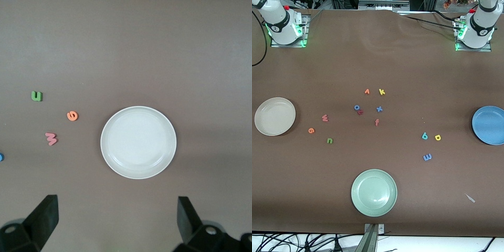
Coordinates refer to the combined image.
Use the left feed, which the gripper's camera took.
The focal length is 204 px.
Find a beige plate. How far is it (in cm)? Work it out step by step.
Pixel: (138, 142)
Opposite edges: (100, 142), (176, 142)
Apparent span = 176 − 100 = 76 px
Real span ≈ 19.9 cm
Depth = focal length × real span / apparent span = 204 × 19.9 / 76 = 53.4 cm
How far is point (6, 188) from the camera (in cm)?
58.6
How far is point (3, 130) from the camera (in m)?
0.550
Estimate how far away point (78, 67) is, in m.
0.515
